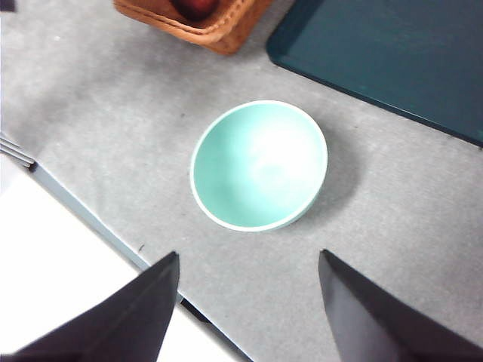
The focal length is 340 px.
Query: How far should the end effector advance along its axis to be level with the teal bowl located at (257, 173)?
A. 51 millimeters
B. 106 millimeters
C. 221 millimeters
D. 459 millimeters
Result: C.
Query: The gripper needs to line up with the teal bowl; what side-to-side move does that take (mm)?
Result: right: 10 millimeters
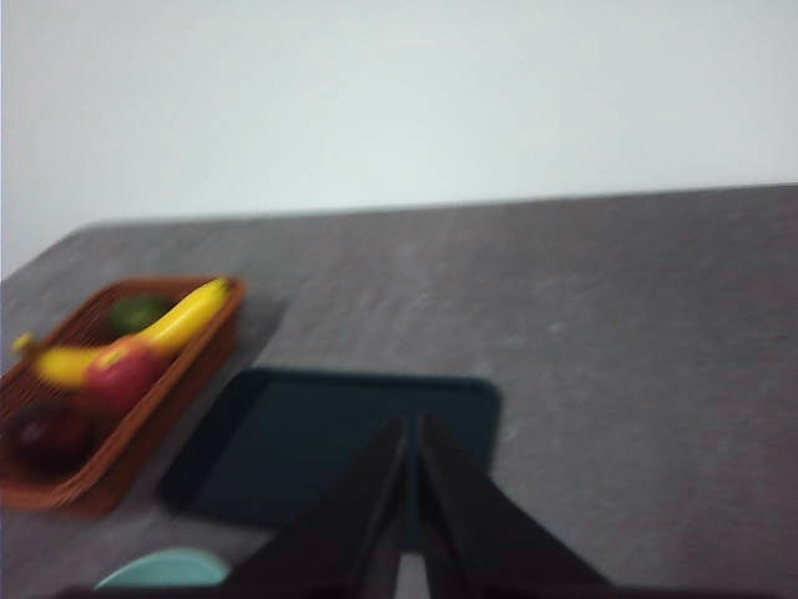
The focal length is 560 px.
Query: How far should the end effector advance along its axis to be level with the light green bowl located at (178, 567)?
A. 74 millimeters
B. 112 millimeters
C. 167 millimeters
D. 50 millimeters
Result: C.
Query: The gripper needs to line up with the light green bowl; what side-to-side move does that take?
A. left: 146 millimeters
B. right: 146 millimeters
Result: A.
